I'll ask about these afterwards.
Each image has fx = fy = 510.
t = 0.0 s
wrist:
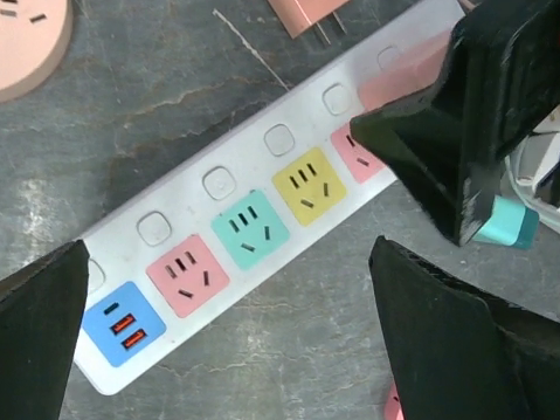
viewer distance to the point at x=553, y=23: 0.145 m
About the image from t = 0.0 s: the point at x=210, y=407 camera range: 0.307 m
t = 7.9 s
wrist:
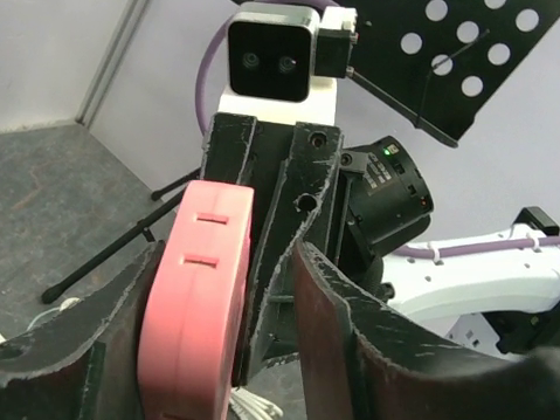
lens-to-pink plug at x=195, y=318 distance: 0.101 m
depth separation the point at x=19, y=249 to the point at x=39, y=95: 0.214 m
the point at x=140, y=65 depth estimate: 0.974 m
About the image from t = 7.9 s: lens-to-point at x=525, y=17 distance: 0.562 m
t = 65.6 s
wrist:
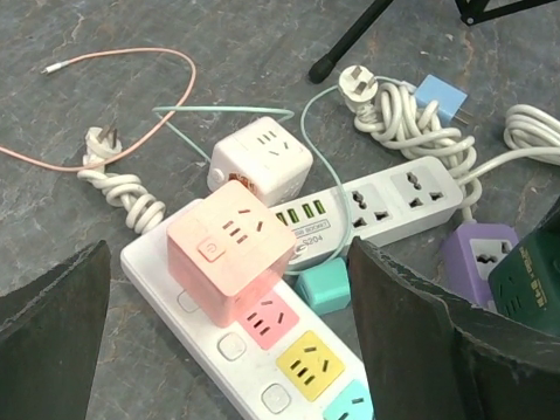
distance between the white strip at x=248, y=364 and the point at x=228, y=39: 0.343 m
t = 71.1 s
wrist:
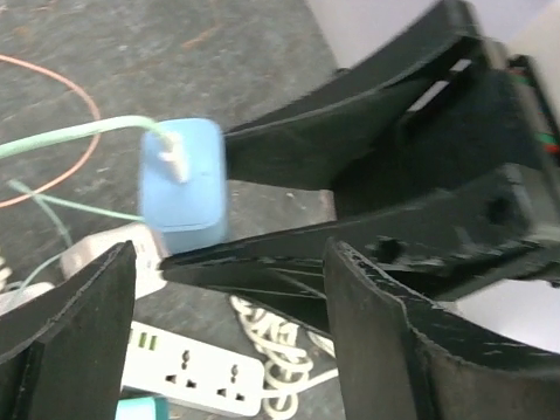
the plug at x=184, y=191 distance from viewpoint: 0.163 m
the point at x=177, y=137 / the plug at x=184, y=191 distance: 0.019 m
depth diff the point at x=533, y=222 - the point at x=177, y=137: -0.035 m
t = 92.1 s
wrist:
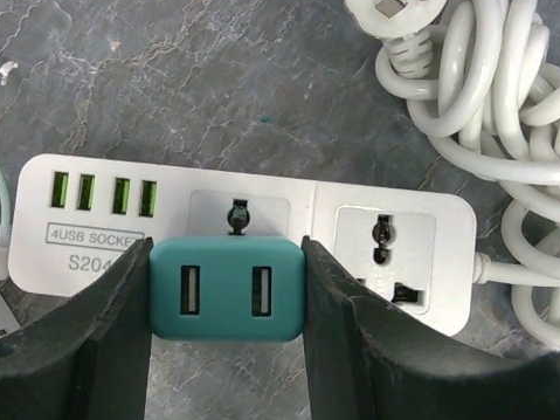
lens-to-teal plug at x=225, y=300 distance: 0.126 m
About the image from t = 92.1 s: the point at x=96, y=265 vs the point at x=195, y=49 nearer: the point at x=96, y=265
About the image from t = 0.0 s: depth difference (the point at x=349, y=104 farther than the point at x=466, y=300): 0.193 m
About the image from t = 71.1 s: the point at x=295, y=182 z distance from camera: 0.226 m
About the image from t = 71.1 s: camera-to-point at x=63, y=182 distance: 0.435 m
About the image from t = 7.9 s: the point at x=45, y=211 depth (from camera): 0.767 m
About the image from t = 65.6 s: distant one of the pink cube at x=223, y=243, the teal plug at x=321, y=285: the teal plug
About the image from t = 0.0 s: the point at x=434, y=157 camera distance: 0.211 m
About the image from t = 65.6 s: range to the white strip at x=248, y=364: 0.326 m
